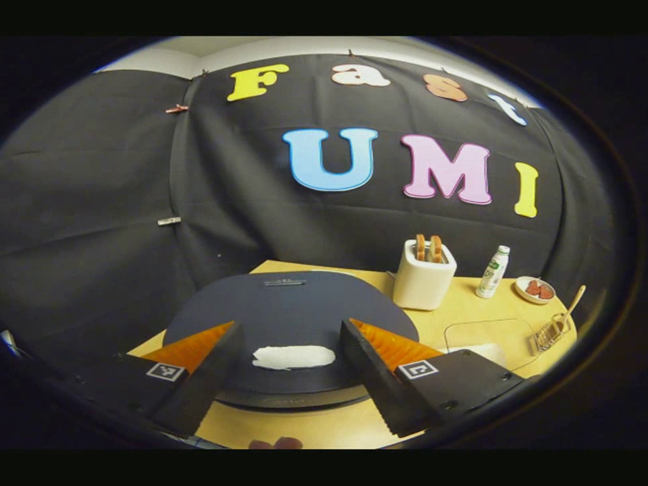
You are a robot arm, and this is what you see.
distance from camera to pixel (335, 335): 16 centimeters
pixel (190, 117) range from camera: 65 centimeters
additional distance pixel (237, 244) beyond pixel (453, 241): 15 centimeters
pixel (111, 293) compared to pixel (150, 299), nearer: Pixel (111, 293)
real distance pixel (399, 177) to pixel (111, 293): 126 centimeters
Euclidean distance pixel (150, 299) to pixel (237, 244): 55 centimeters
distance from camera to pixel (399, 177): 70 centimeters
